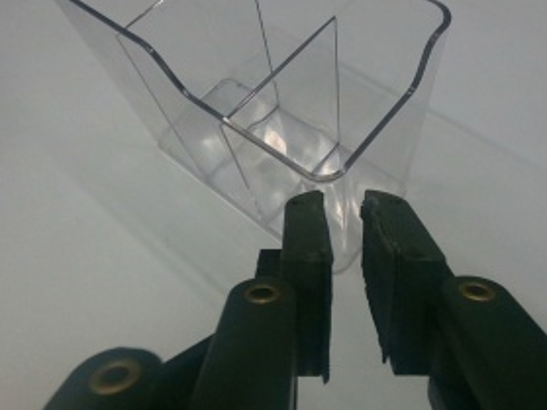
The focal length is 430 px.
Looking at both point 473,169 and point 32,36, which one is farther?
point 32,36

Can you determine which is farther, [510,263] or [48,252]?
[48,252]

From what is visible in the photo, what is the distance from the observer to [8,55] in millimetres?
298

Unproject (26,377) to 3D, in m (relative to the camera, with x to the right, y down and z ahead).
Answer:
(-0.106, 0.075, 0.192)

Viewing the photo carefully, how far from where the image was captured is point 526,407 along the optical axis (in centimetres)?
4.6

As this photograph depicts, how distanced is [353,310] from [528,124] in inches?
5.15

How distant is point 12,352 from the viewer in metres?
0.199

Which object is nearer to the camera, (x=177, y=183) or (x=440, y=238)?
(x=440, y=238)

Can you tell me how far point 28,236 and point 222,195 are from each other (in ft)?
0.334

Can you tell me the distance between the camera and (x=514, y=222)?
0.608 ft

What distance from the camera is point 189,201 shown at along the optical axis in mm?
220

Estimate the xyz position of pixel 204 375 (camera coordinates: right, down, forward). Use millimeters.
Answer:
(-9, 22, 55)

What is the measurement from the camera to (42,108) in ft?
0.881

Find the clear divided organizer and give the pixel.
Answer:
(265,85)

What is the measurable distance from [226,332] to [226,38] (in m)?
0.199

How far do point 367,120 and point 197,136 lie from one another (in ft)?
0.318

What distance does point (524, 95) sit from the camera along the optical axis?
21.5 centimetres

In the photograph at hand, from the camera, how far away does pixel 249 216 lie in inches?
8.19
